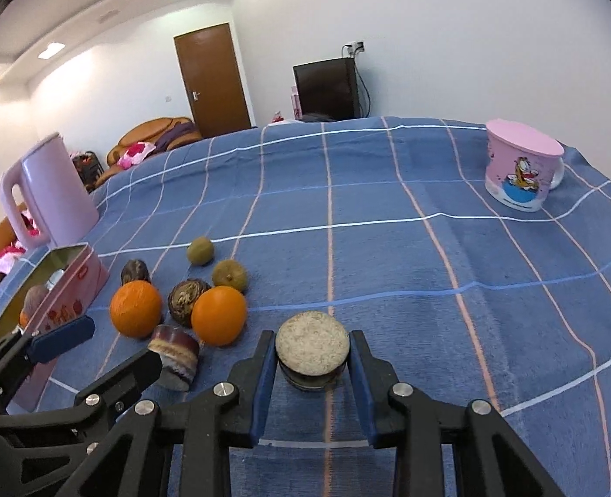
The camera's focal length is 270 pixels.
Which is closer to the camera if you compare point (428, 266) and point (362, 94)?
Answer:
point (428, 266)
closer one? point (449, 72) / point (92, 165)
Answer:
point (449, 72)
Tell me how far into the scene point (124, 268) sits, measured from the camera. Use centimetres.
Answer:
approximately 21.0 cm
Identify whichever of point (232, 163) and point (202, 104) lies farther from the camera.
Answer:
point (202, 104)
